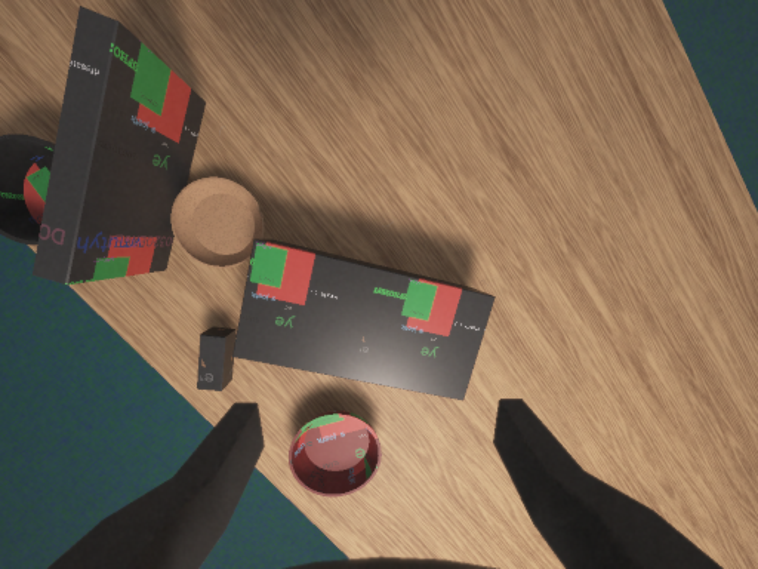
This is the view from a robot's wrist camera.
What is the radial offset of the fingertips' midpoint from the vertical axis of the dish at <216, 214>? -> roughly 14cm
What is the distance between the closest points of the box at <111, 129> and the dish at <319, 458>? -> roughly 18cm
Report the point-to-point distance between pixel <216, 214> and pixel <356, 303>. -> roughly 14cm
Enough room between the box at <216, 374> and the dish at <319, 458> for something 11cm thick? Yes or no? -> no
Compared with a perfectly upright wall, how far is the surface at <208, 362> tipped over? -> roughly 90 deg
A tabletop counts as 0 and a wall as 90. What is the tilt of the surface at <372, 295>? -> roughly 0 deg
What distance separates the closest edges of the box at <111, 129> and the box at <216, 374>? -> roughly 6cm
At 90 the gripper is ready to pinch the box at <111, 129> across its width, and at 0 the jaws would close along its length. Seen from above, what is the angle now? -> roughly 71 deg
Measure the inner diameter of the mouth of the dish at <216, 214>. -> roughly 7cm
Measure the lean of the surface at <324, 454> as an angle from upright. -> roughly 90 deg
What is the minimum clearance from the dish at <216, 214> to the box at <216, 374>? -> roughly 6cm
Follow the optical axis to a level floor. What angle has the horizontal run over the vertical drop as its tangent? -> roughly 10 deg
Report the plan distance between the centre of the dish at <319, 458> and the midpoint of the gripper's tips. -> roughly 14cm
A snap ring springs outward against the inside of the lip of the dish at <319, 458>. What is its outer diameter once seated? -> roughly 8cm
